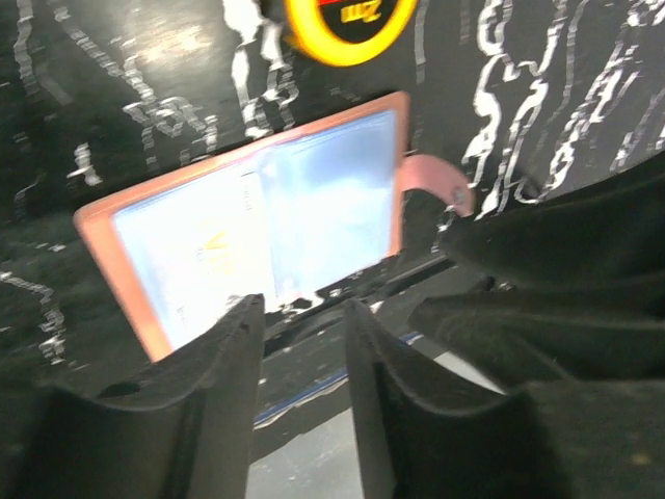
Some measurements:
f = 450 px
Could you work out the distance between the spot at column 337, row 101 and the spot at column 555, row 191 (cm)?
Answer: Somewhere around 25.3 cm.
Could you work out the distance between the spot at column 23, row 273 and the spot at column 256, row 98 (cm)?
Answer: Somewhere around 11.5 cm.
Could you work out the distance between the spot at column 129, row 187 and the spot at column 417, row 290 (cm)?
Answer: Somewhere around 23.7 cm.
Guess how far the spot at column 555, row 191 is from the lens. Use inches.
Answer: 15.0 in.
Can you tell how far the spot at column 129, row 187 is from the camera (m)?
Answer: Depth: 0.173 m.
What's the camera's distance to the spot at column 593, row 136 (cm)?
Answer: Its depth is about 36.3 cm.
